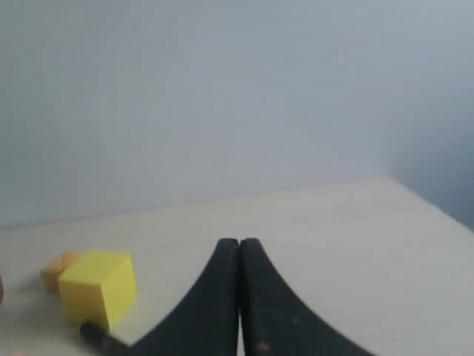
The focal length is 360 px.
### By how much should the gripper move forward to bring its tips level with the yellow cube at x=98, y=288?
Around 0.235 metres

### Alignment to the yellow cube at x=98, y=288, two components please: lateral and vertical.
Left by 0.152 metres and down by 0.199 metres

